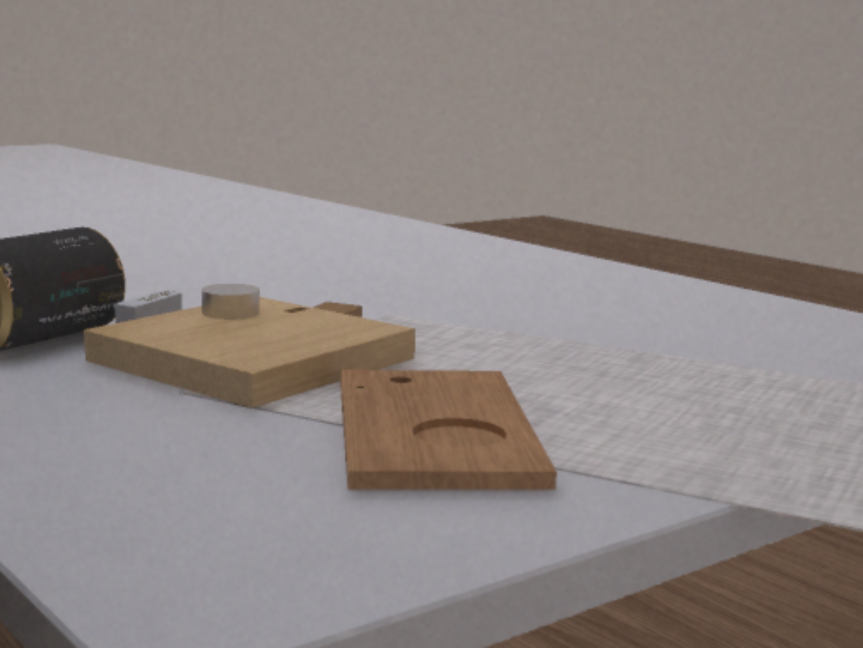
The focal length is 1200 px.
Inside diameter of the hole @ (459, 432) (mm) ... 50 mm
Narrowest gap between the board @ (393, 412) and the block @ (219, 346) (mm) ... 4 mm
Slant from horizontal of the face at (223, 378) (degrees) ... 90 deg
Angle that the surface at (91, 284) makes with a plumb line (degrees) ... 6 deg
